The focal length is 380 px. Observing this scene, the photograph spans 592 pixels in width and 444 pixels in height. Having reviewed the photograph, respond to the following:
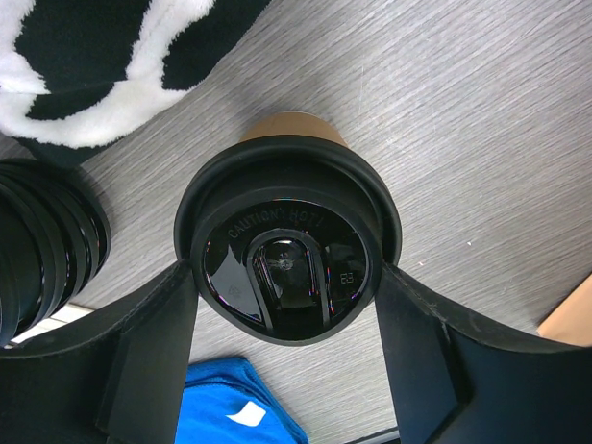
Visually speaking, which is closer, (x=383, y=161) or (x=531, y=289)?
(x=383, y=161)

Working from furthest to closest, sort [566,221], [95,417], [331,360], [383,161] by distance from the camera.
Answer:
[331,360] → [566,221] → [383,161] → [95,417]

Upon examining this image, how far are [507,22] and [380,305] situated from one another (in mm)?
157

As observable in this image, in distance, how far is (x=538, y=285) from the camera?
0.275 metres

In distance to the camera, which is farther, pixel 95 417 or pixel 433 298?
pixel 433 298

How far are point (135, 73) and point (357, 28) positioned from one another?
0.110 metres

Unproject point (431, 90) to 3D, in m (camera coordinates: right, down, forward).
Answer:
(0.073, -0.071, 0.204)

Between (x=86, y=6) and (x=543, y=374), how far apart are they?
166mm

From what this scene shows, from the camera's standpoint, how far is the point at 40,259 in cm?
18.1

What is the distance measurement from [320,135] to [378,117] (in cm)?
6.5

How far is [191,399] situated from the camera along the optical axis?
324mm

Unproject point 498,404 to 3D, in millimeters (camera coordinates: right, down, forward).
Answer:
(33, 30, 61)

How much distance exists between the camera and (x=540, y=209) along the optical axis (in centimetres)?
24.1

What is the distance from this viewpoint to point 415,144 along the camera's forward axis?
8.66 inches

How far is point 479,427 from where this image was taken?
2.71 inches

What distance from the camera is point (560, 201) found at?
23.8cm

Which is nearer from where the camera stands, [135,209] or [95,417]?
[95,417]

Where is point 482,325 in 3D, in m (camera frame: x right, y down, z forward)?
(0.041, 0.023, 0.083)

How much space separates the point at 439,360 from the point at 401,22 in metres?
0.167

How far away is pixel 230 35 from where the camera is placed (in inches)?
6.88

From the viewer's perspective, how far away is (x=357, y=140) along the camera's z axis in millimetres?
219

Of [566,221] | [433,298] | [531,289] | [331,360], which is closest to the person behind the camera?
[433,298]

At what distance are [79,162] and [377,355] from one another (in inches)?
10.32
